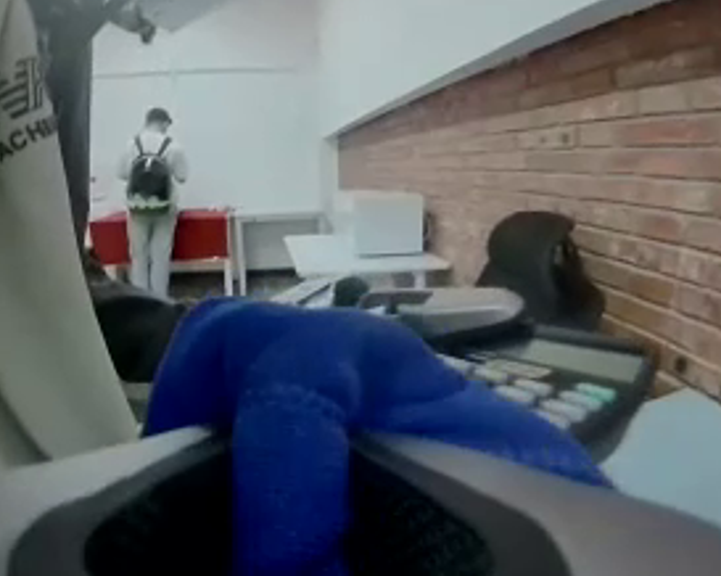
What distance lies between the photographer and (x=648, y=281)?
0.72 meters

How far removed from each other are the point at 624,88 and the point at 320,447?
931mm

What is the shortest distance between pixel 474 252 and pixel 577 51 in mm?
743

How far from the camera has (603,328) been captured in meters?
0.85

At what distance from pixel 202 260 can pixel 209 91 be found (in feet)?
5.52

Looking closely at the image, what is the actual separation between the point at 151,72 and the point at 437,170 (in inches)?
125.77

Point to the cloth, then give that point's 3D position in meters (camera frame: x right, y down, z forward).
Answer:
(283, 453), at (-0.017, 0.038, 0.089)

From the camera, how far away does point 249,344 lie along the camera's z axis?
104 mm

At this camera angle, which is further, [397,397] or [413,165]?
[413,165]

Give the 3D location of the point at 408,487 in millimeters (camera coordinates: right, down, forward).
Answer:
(11, 42, 81)

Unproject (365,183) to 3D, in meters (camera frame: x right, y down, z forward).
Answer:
(0.046, -0.713, 2.691)

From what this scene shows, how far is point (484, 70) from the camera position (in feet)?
3.85

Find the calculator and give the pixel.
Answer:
(555, 373)

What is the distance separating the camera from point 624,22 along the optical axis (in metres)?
0.65

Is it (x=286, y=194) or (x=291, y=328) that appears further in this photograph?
(x=286, y=194)

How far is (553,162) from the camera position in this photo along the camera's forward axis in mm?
956

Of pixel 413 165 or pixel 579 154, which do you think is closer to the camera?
pixel 579 154

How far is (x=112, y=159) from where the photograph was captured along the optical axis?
327.2 cm

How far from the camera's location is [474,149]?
4.344 ft
